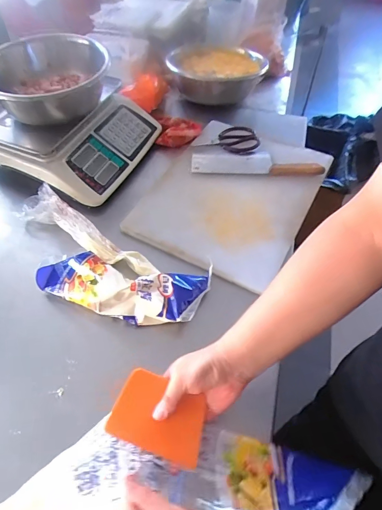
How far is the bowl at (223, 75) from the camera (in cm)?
104.8
